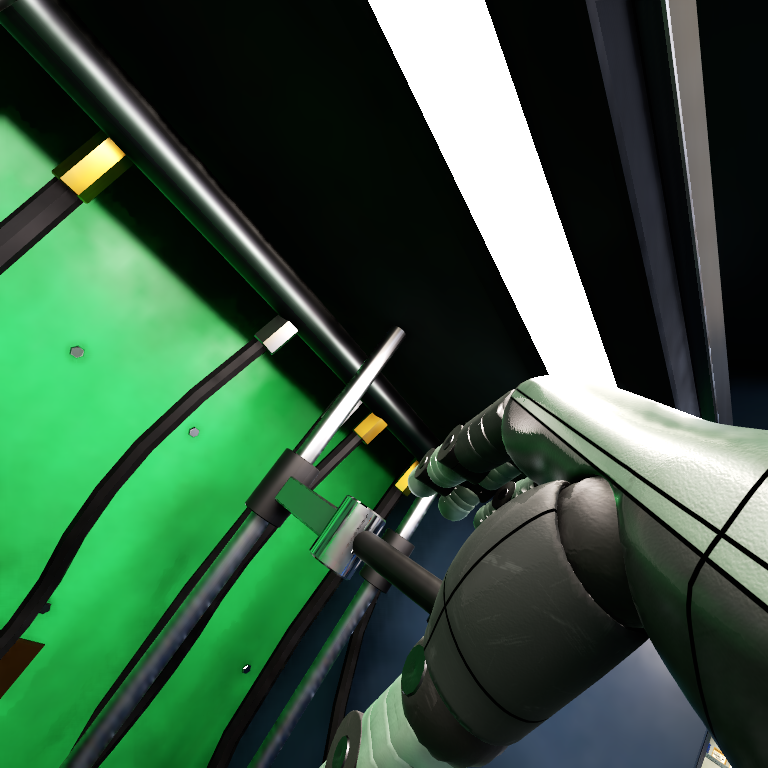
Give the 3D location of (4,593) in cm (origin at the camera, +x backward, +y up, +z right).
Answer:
(-37.8, -18.4, -33.3)

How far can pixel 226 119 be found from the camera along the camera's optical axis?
0.889 feet

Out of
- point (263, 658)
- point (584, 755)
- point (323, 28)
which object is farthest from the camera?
point (263, 658)

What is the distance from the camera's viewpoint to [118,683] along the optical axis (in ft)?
1.240

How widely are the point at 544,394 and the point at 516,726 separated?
0.079m

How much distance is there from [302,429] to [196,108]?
1.167 feet

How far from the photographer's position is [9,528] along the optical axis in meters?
0.372

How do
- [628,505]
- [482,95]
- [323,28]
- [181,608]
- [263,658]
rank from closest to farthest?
[628,505] < [482,95] < [323,28] < [181,608] < [263,658]

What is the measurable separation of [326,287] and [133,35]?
0.204m

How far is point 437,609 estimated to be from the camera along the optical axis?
101 mm

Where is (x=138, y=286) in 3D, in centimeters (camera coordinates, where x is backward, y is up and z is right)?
(-40.3, 9.1, -22.9)

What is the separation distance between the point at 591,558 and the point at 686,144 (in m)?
0.166

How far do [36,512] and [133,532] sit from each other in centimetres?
8.5

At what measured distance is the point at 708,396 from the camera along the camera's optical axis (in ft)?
0.846

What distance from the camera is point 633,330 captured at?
0.215 m

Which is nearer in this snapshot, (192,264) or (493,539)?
(493,539)

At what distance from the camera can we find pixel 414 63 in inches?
6.48

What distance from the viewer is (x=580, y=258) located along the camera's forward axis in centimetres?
19.8

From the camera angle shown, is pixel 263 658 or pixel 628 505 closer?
pixel 628 505

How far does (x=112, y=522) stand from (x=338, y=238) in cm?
35.4

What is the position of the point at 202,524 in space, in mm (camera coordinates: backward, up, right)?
(-483, -157, -203)

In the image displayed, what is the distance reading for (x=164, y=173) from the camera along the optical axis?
11.25 inches

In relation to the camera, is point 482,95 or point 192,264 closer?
point 482,95
